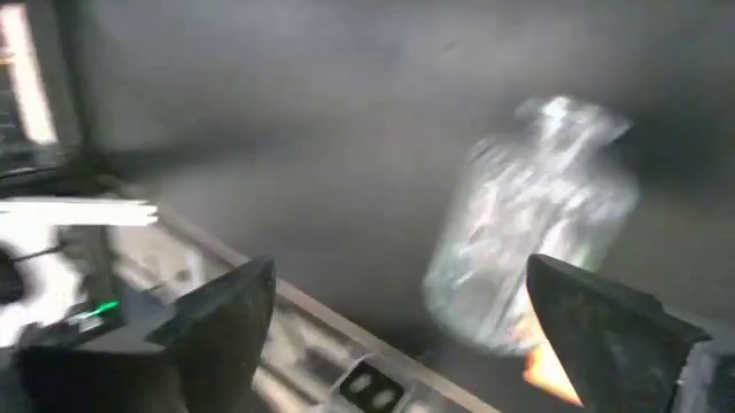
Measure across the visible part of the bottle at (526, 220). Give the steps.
Real size: about 7.6 cm
Edges: (461, 182), (599, 263)
Size in pixels = sqrt((599 - 461)^2 + (263 - 182)^2) = 160 px
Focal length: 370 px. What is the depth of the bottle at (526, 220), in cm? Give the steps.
Depth = focal length * real size / size in pixels = 370 * 7.6 / 160 = 17.6 cm
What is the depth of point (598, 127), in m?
0.160
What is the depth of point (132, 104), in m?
0.366
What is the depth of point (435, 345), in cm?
24.9
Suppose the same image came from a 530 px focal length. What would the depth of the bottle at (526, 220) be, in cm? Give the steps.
Depth = focal length * real size / size in pixels = 530 * 7.6 / 160 = 25.2 cm
